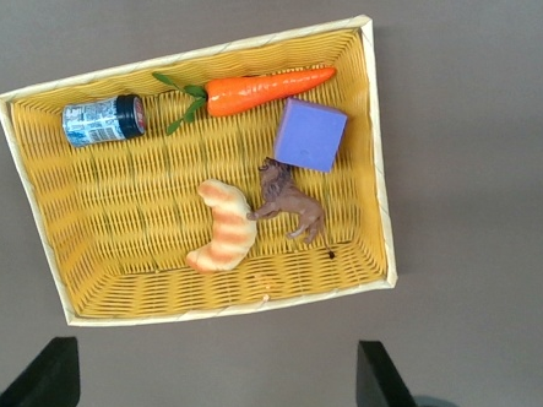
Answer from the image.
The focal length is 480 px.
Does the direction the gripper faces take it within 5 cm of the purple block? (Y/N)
N
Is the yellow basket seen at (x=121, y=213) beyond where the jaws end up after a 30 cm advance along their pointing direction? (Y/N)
Y
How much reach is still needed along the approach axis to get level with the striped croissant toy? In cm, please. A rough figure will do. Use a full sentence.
Along the tool axis, the striped croissant toy sits beyond the tool tip by 38 cm.
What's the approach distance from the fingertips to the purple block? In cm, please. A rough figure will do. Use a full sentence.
Only counting the approach direction, the purple block is forward of the fingertip plane by 33 cm.
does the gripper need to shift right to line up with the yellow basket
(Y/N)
N
